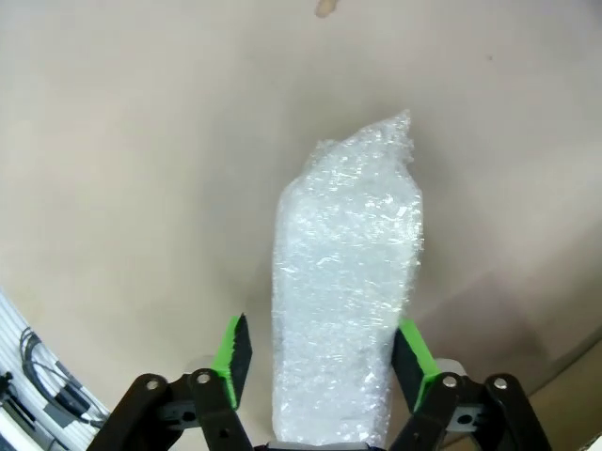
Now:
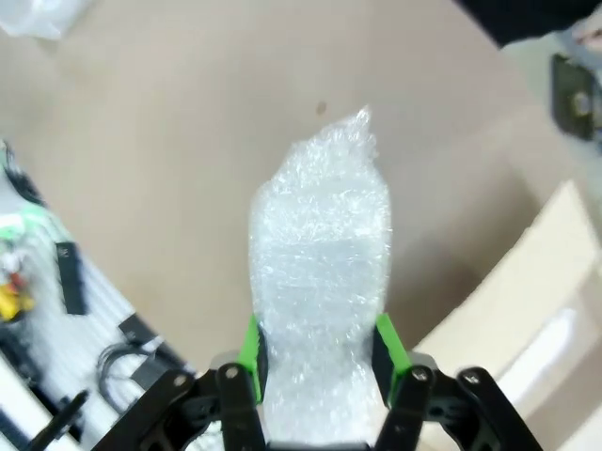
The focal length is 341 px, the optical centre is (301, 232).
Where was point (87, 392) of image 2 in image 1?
[11, 372]
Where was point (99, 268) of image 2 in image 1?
out of view
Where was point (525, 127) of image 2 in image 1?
out of view
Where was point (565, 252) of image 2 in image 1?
out of view
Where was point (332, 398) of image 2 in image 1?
moved
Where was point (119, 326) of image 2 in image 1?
hidden
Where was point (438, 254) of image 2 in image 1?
[498, 312]
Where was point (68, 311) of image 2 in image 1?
out of view
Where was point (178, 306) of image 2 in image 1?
[68, 325]
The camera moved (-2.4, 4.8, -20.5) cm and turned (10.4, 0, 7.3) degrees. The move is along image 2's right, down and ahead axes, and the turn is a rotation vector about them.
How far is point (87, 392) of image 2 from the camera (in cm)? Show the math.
Same point in image 1: (11, 372)
Lens distortion: too large to triangulate
Estimated depth ≈ 52.9 cm
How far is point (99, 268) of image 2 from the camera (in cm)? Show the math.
Same point in image 1: out of view, so can't triangulate
Estimated depth ≈ 41.8 cm
